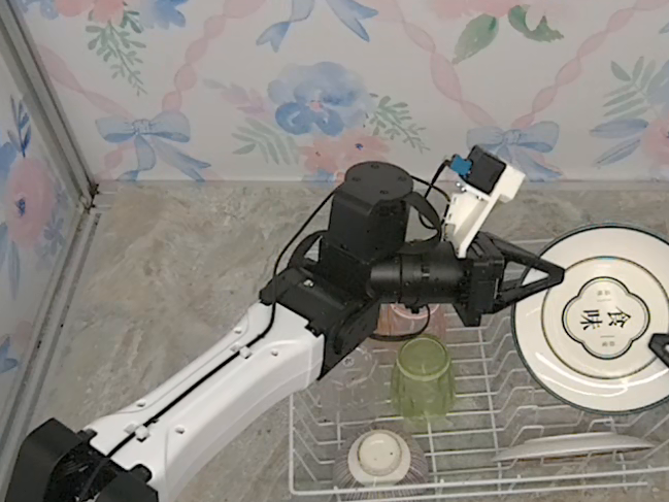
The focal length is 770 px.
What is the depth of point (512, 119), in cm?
117.4
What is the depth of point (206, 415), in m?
0.505
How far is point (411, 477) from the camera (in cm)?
86.0
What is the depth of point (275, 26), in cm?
105.0
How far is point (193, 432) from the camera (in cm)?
49.4
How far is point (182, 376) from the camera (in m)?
0.522
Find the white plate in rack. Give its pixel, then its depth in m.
(565, 442), 0.840 m
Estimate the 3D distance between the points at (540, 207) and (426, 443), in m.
0.453
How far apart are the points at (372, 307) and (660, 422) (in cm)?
44.4
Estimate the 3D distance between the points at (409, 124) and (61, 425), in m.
0.800
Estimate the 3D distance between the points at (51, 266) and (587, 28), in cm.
87.0
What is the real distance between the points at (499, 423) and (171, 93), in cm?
66.7
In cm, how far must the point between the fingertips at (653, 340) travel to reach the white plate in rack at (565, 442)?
18.7
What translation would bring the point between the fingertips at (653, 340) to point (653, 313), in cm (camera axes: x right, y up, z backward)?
-0.3, 2.5, 0.9
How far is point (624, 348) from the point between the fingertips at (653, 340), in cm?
2.7
